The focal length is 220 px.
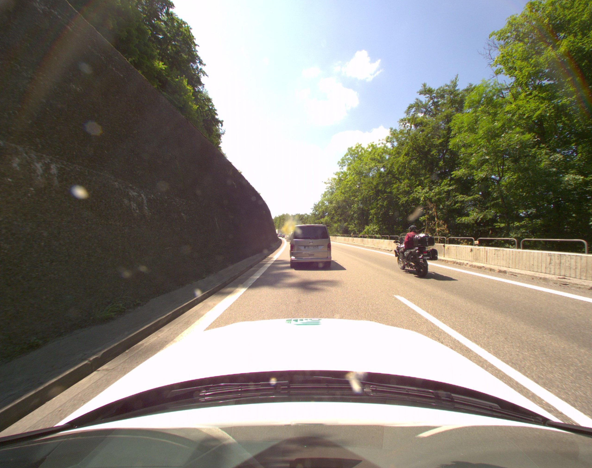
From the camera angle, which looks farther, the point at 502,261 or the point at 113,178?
the point at 502,261

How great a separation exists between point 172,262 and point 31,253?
298 centimetres

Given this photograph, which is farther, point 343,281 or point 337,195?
point 337,195

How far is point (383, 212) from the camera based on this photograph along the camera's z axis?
30.5 metres

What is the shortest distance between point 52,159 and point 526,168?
1857cm

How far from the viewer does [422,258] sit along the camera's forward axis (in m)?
7.09

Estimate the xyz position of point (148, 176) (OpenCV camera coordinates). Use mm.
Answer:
(-3971, -1525, 6130)

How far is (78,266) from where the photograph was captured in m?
3.61

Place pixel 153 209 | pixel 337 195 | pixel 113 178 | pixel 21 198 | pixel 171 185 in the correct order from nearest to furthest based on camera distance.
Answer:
pixel 21 198
pixel 113 178
pixel 153 209
pixel 171 185
pixel 337 195

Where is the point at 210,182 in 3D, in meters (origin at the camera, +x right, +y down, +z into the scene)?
(-4.12, -2.47, 10.93)

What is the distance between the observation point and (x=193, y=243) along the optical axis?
24.4 ft

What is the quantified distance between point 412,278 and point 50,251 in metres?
8.57

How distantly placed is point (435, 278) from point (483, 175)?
9676mm

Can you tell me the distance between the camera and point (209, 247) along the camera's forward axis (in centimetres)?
856

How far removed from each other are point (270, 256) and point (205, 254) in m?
8.15

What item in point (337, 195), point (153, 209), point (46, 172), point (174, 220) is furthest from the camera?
point (337, 195)

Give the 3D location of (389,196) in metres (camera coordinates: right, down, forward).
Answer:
(11.75, -4.67, 27.89)

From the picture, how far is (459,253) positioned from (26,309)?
14.1 meters

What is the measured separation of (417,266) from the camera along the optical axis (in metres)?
7.91

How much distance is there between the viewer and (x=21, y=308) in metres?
2.81

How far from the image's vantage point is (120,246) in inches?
178

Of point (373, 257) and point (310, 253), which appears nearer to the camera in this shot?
point (310, 253)

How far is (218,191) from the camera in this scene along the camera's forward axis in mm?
11717
